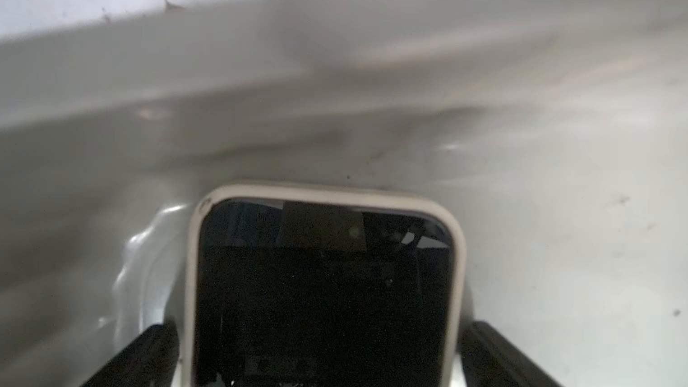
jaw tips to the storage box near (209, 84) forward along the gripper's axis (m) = 0.030
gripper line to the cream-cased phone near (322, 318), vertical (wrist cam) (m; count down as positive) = -0.011
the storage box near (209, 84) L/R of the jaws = left
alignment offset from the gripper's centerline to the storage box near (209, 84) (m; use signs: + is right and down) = (-0.031, -0.067)
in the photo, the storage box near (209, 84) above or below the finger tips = above
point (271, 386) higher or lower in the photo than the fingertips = lower
